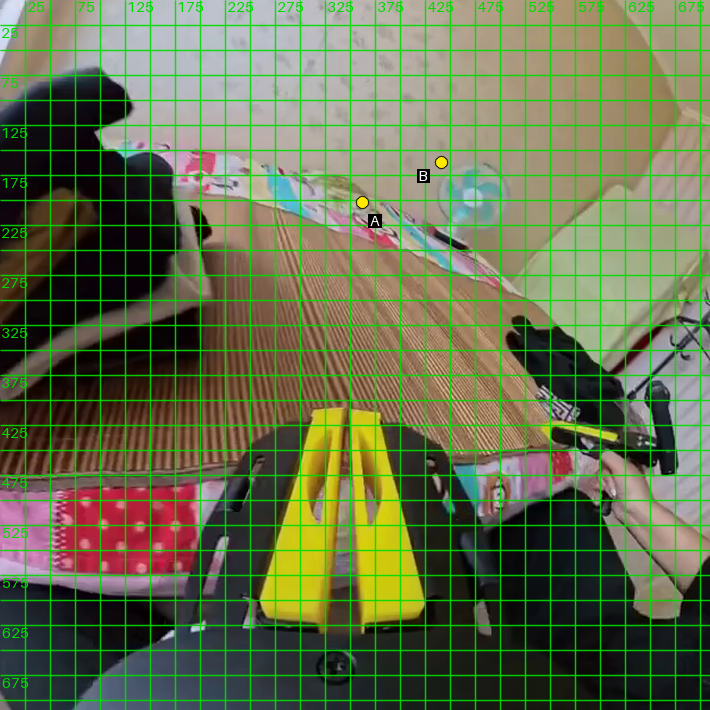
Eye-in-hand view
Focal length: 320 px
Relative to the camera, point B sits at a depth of 1.743 m.
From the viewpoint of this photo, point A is 1.474 m away.
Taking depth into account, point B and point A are 0.695 m apart.
